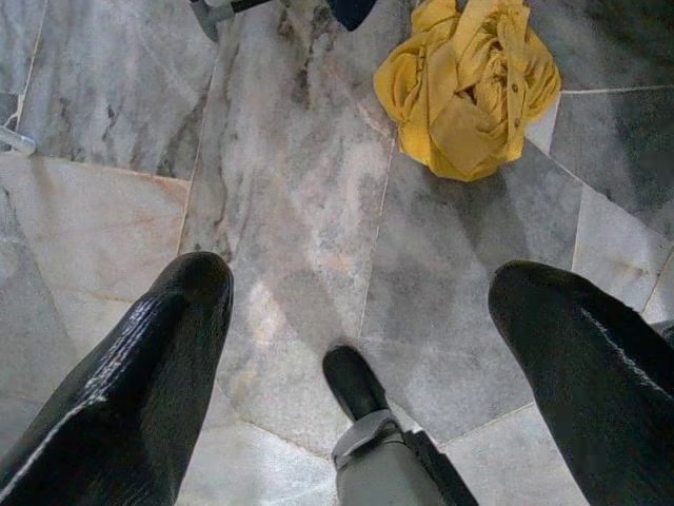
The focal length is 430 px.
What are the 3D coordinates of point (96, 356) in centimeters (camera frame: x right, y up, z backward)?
(-3.5, -1.5, -6.2)

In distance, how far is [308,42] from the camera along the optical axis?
0.697m

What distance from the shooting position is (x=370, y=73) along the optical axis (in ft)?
2.274

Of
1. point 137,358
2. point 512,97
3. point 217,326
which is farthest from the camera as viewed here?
point 512,97

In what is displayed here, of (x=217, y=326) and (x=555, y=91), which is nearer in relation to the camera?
(x=217, y=326)

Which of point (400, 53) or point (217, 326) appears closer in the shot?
point (217, 326)

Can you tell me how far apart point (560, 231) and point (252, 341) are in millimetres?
516

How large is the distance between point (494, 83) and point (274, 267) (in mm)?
431

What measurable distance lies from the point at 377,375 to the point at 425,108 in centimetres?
41.3

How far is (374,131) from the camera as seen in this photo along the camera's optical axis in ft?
2.253

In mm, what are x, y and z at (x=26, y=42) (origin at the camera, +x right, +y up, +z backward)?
(-528, 354, -717)

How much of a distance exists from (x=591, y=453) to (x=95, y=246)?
764 millimetres

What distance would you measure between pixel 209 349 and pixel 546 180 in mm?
700

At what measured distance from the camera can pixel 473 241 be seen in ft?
2.203

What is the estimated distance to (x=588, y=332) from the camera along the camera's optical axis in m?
0.069

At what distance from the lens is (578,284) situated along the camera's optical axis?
0.078 m

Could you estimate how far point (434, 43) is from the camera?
2.158 feet

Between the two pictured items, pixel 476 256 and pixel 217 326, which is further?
pixel 476 256

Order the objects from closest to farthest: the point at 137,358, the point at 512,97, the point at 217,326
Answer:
the point at 137,358 < the point at 217,326 < the point at 512,97

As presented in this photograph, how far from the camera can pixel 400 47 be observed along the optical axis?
661 millimetres

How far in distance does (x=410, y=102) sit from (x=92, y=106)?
1.713 ft

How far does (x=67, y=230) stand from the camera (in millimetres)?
696

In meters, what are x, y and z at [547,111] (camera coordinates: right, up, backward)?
(0.332, 0.228, -0.681)
